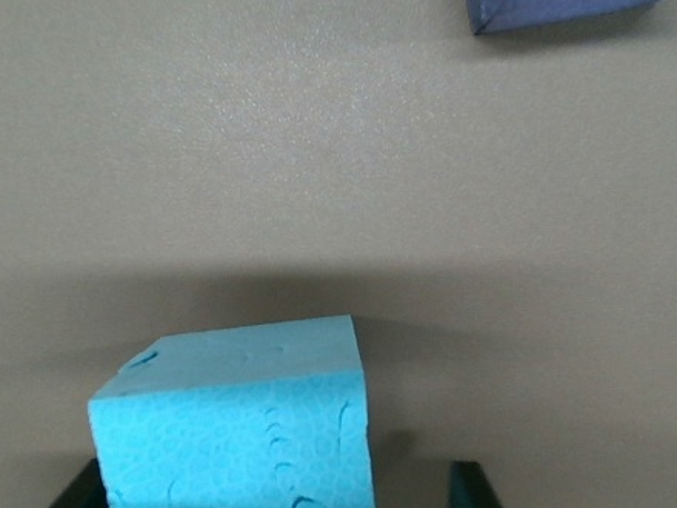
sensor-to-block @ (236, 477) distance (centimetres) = 12
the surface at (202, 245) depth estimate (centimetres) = 18
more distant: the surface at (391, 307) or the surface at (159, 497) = surface at (391, 307)
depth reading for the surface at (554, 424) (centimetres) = 19
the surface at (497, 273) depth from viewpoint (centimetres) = 19
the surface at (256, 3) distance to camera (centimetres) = 18
